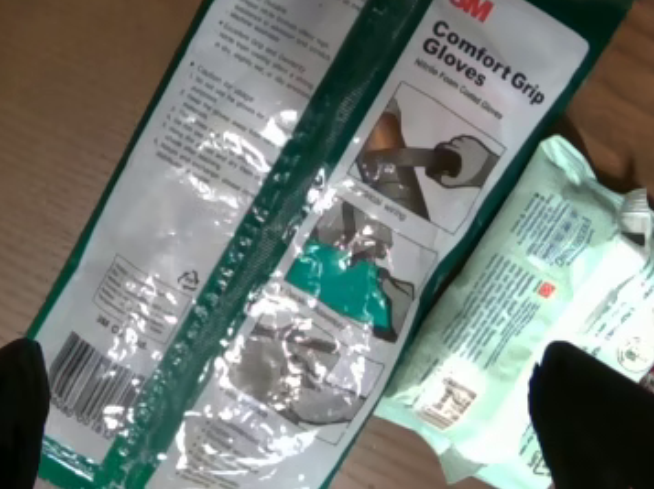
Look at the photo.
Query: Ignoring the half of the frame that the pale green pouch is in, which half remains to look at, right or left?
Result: left
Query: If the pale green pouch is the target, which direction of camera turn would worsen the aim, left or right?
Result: left
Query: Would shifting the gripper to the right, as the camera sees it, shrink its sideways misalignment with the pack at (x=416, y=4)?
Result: yes
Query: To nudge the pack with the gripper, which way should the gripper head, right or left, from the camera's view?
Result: right
